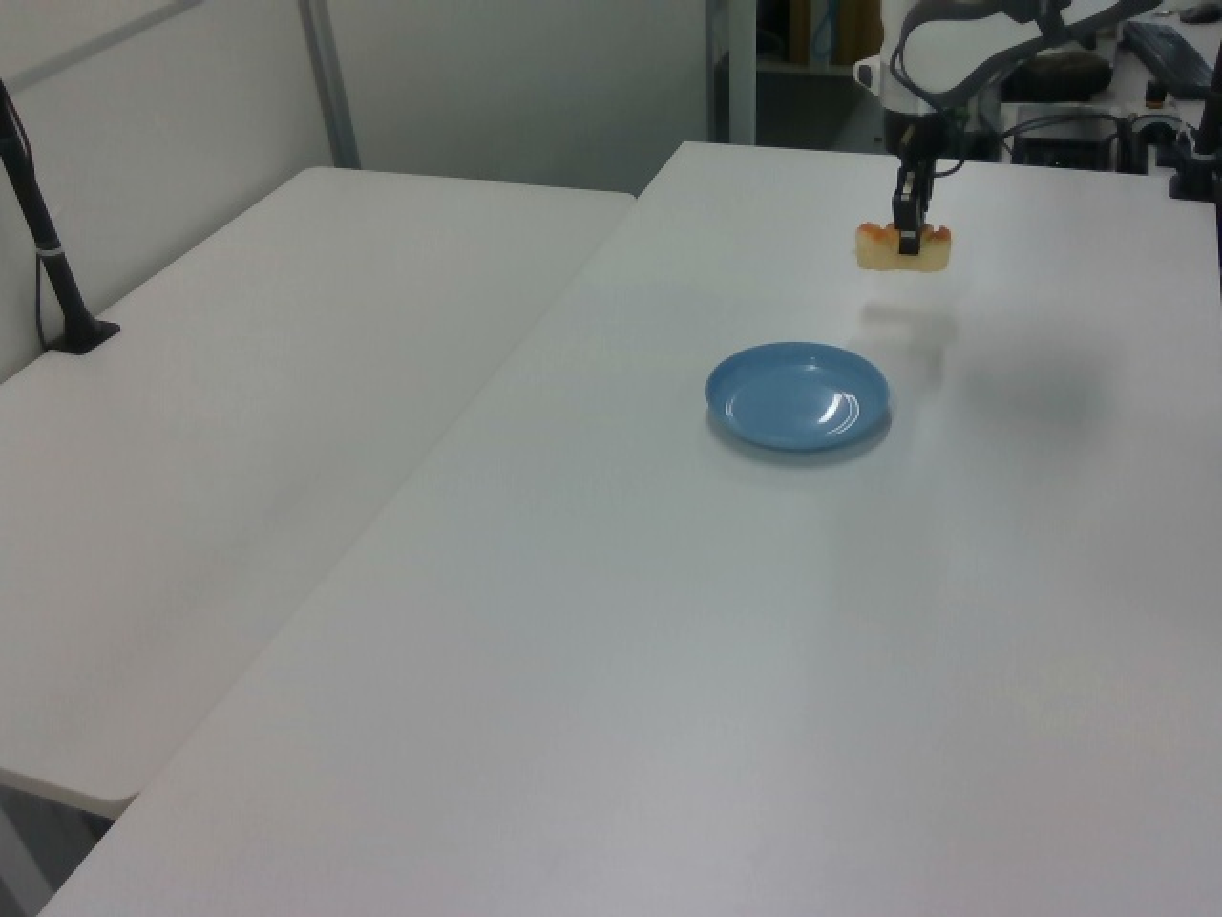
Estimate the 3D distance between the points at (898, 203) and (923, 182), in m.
0.05
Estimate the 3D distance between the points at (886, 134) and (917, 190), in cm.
7.1
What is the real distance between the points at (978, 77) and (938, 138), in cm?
18.7
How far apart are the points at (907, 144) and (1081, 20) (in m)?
0.29
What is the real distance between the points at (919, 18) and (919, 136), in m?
0.19
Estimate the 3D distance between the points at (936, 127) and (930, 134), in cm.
1.0
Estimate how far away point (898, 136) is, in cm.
127.1
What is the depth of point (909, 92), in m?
1.23
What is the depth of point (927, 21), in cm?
108.1
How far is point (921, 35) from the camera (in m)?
1.08
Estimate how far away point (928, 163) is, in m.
1.32
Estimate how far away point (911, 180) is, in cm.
129.1
